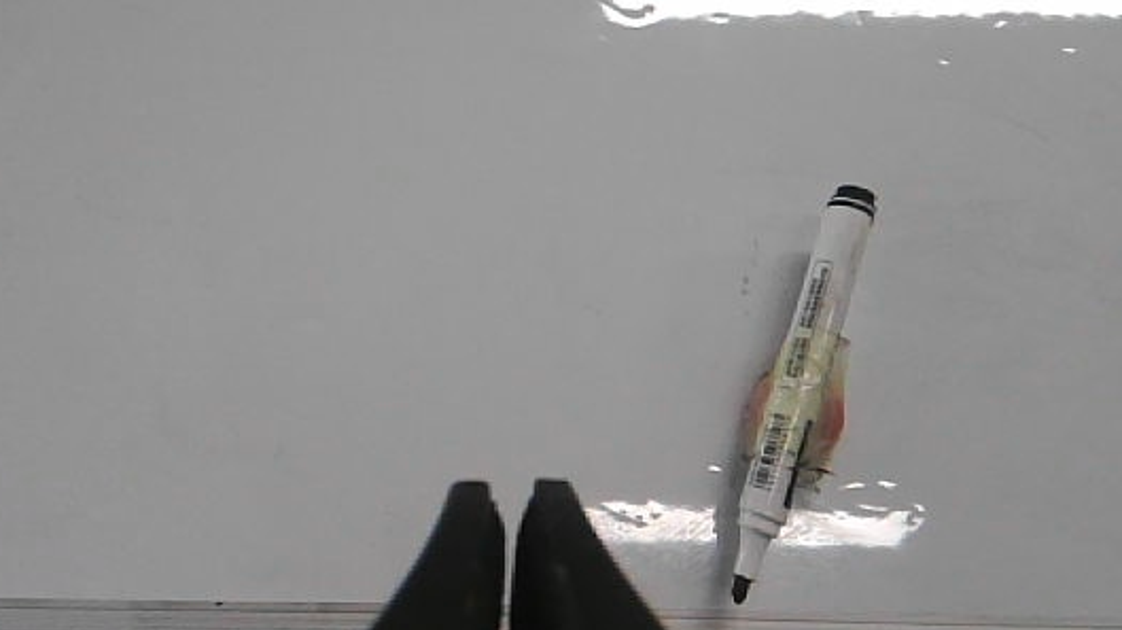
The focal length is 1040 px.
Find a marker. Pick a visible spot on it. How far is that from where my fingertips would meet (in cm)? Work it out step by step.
Where the fingertips would meet: pixel (509, 556), depth ≈ 11.6 cm
Marker: pixel (800, 376), depth ≈ 33.2 cm
Forward = object depth - fingertip depth = 33.2 - 11.6 = 21.6 cm
Right of the fingertips ≈ 9.2 cm
Down from the fingertips ≈ 0.4 cm
Straight-line distance = √(forward² + right² + down²) = √(21.6² + 9.2² + 0.4²) = 23.5 cm
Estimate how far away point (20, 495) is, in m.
0.33
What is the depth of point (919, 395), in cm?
35.1
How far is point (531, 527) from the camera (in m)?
0.10
